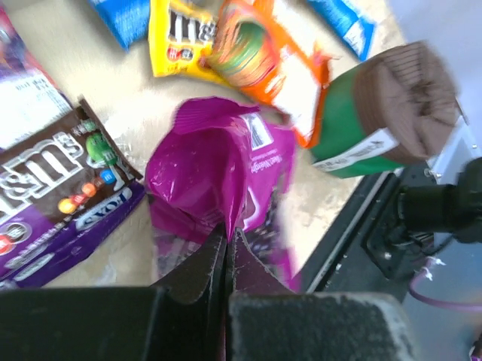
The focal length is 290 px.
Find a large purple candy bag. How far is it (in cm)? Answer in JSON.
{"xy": [221, 165], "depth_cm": 13.2}
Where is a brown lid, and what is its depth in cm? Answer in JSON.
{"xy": [404, 89], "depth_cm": 25.8}
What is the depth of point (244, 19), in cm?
24.6
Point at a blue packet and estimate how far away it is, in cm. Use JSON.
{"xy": [126, 16], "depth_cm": 22.5}
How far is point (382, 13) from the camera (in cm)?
46.5
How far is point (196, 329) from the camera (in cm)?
5.0
